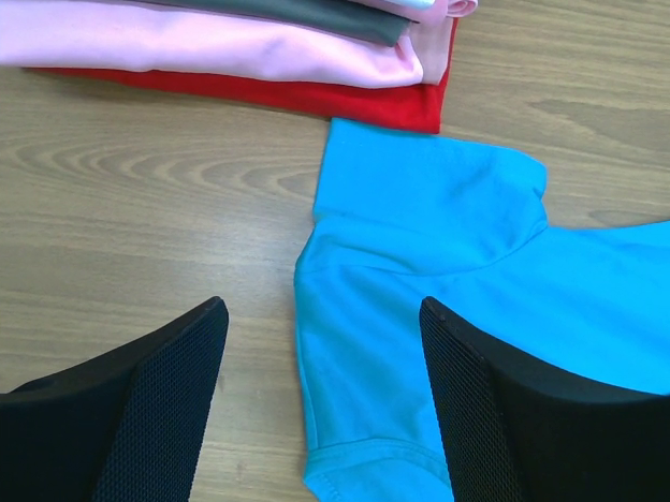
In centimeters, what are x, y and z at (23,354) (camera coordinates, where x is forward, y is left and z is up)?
(26.0, 19.4, -6.4)

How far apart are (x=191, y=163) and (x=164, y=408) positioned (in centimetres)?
20.8

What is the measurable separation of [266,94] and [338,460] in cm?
23.2

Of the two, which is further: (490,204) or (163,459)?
(490,204)

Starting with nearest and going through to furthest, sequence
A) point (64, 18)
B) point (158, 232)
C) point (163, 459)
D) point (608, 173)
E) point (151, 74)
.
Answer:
point (163, 459) < point (64, 18) < point (151, 74) < point (158, 232) < point (608, 173)

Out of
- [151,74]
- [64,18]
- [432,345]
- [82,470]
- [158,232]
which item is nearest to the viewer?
[82,470]

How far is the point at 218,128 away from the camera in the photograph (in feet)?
0.913

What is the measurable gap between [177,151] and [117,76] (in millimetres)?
55

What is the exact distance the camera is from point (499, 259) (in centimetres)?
27.7

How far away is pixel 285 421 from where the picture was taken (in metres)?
0.265

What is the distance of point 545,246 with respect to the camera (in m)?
0.279

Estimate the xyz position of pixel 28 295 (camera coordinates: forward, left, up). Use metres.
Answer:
(0.263, 0.193, -0.028)

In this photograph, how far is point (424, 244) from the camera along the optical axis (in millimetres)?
275

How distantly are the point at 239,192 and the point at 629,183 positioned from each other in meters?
0.271

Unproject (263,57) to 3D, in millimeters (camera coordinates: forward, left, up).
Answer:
(229, 39, 106)

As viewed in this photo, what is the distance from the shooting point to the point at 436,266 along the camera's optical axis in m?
0.274

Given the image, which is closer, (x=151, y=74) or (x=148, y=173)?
(x=151, y=74)

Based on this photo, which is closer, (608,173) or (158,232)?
(158,232)

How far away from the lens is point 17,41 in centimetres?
22.2

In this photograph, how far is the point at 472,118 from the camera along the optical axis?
11.38 inches

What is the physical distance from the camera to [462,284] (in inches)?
10.79

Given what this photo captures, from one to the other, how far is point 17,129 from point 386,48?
239 mm

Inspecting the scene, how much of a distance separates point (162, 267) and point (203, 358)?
162mm
